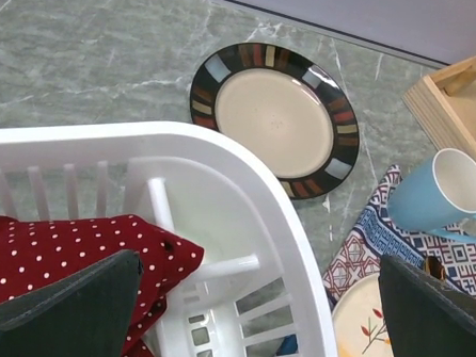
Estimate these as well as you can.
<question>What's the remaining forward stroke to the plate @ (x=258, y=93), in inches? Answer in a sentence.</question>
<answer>It's 14.9 inches.</answer>
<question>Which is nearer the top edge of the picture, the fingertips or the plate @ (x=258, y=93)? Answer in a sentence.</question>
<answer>The plate @ (x=258, y=93) is nearer the top of the picture than the fingertips.</answer>
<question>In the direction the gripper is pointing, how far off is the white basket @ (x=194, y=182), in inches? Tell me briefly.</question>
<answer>The white basket: 6.0 inches.</answer>
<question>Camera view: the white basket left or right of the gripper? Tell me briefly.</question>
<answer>Left, judging by the image.</answer>
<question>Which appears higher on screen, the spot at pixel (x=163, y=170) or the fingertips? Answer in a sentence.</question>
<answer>The spot at pixel (x=163, y=170) is higher in the picture.</answer>
